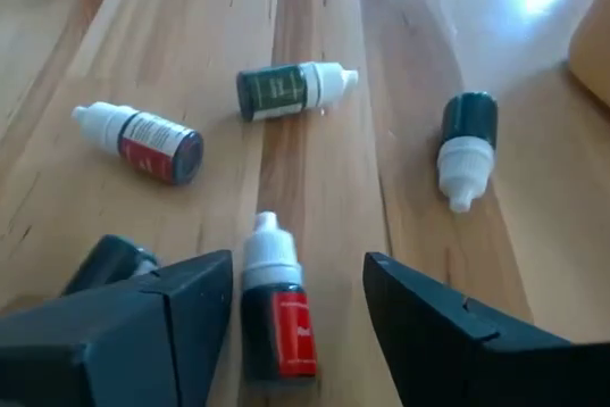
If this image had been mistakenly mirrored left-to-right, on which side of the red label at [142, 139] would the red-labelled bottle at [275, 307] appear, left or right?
left
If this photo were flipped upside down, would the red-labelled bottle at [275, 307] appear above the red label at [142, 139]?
yes
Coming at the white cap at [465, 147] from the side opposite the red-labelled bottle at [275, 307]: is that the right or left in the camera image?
right
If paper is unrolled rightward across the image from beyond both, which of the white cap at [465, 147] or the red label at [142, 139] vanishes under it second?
the white cap
